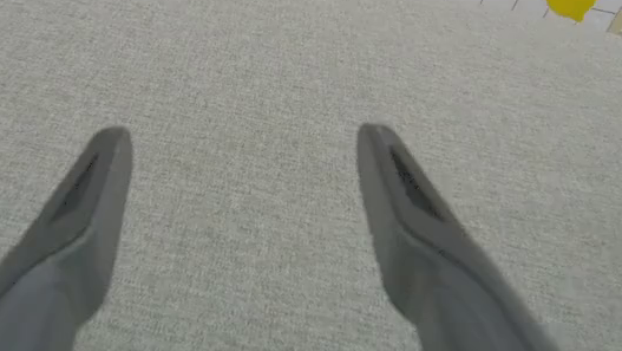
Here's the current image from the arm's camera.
Camera-to-pixel (312, 92) range? Report lengths in centimeters. Answer: 26.6 centimetres.
Camera-to-pixel (509, 242) range? Report lengths in centimeters. Answer: 22.8 centimetres.
Camera-to-pixel (498, 105) range? Report lengths in centimeters. Answer: 29.4 centimetres.
Camera-to-pixel (275, 83) range? Report lengths in centimeters. Answer: 26.6 centimetres.
Camera-to-pixel (285, 188) range? Report lengths in centimeters. Answer: 22.0 centimetres.
Camera-to-pixel (26, 24) range? Report lengths in centimeters. Answer: 26.0 centimetres.
What's the depth of pixel (165, 187) in this frame? Report lengths in centimeters. Answer: 20.7 centimetres.
